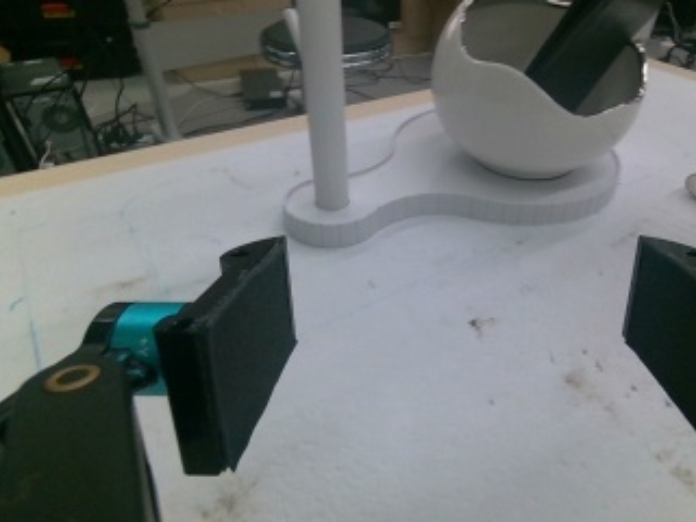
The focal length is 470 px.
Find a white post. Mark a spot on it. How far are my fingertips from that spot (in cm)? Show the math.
Where the fingertips would meet: pixel (458, 292), depth ≈ 11.4 cm
White post: pixel (329, 140), depth ≈ 25.3 cm
Forward = object depth − fingertip depth = 25.3 − 11.4 = 13.9 cm
Right of the fingertips ≈ -5.7 cm
Down from the fingertips ≈ -7.2 cm
Distance = √(forward² + right² + down²) = √(13.9² + (-5.7)² + (-7.2)²) = 16.7 cm
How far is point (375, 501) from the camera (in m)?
0.161
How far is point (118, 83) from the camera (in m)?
2.103
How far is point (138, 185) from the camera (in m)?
0.311
